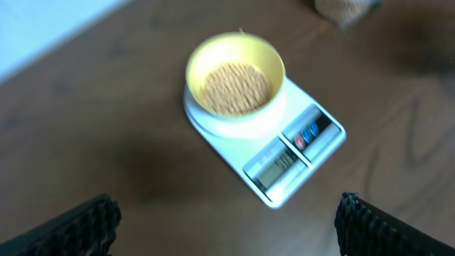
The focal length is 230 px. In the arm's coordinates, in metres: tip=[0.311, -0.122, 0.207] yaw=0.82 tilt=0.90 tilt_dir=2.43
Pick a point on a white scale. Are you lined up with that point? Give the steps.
White scale: at (275, 145)
Where the gripper would land, going straight down: (237, 229)
Error right in the picture: about 0.052 m
Error up in the picture: about 0.102 m
Picture right, in the arm's axes = (cos(yaw), sin(yaw)) = (cos(0.82), sin(0.82)) = (0.682, 0.731)
Picture up, in the arm's axes = (-sin(yaw), cos(yaw)) = (-0.731, 0.682)
Move = error right * picture right + error up * picture up = 0.052 * (0.682, 0.731) + 0.102 * (-0.731, 0.682) = (-0.039, 0.108) m
Target = tip + move = (0.311, -0.122) + (-0.039, 0.108) = (0.272, -0.014) m
Length of the move = sqrt((-0.039)^2 + 0.108^2) = 0.115 m
Lined up (within 0.02 m)? 0.115 >= 0.02, so no
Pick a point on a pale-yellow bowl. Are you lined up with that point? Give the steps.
Pale-yellow bowl: at (232, 46)
Where the gripper would land, going straight down: (237, 229)
Error right in the picture: about -0.002 m
Error up in the picture: about 0.225 m
Picture right, in the arm's axes = (cos(yaw), sin(yaw)) = (cos(0.82), sin(0.82)) = (0.682, 0.731)
Picture up, in the arm's axes = (-sin(yaw), cos(yaw)) = (-0.731, 0.682)
Move = error right * picture right + error up * picture up = -0.002 * (0.682, 0.731) + 0.225 * (-0.731, 0.682) = (-0.166, 0.152) m
Target = tip + move = (0.311, -0.122) + (-0.166, 0.152) = (0.145, 0.030) m
Length of the move = sqrt((-0.166)^2 + 0.152^2) = 0.225 m
Lined up (within 0.02 m)? 0.225 >= 0.02, so no
